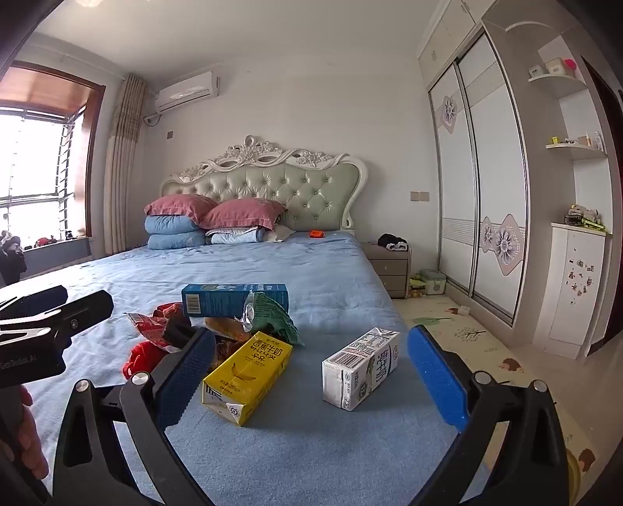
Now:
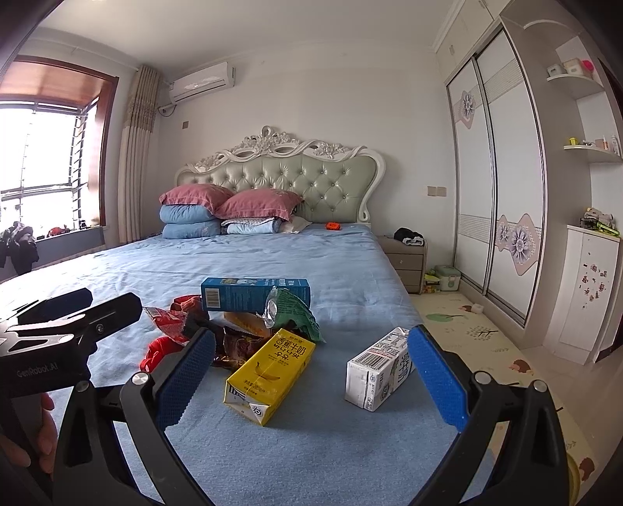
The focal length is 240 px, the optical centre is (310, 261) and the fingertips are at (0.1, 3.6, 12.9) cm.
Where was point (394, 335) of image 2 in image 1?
[371, 335]
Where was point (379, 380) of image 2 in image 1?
[354, 379]
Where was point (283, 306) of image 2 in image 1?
[260, 310]
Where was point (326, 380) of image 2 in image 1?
[304, 381]
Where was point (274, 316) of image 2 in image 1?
[252, 320]
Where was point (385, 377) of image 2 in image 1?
[360, 376]
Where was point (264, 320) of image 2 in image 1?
[243, 324]
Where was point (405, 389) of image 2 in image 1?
[384, 388]
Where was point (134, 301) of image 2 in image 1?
[107, 299]
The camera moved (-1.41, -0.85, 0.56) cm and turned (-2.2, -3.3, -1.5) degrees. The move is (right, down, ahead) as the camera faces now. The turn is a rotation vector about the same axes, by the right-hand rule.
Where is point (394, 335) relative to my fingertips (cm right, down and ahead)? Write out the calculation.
Match in image 1: (371, 335)
Lens distortion: too large to triangulate
Depth: about 26.8 cm
Right of the camera: about 10.2 cm
Down from the camera: about 8.9 cm
Offset = (right, down, depth) - fingertips = (10.2, 8.9, 26.8) - (0.1, 3.6, 12.9) = (10.1, 5.3, 13.9) cm
Would the fingertips close on that exact spot? no
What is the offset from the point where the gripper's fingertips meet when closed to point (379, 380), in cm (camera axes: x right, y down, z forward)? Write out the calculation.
Match in image 1: (354, 379)
Lens distortion: too large to triangulate
Depth: about 19.8 cm
Right of the camera: about 6.5 cm
Down from the camera: about 11.1 cm
Offset = (right, down, depth) - fingertips = (6.5, 11.1, 19.8) - (0.1, 3.6, 12.9) = (6.4, 7.5, 6.9) cm
Would the fingertips close on that exact spot? no
